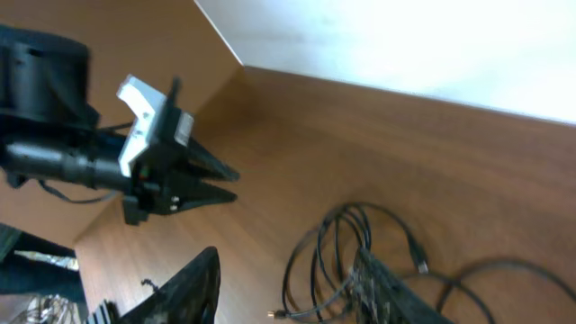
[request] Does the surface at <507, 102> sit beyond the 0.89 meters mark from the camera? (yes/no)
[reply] No.
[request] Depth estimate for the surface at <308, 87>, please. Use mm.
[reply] 791 millimeters.
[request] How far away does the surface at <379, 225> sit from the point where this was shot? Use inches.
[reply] 18.7 inches.
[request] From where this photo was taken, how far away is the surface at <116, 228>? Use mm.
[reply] 834 millimeters.
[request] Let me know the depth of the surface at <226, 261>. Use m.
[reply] 0.577 meters.
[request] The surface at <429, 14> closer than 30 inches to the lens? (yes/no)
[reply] Yes.
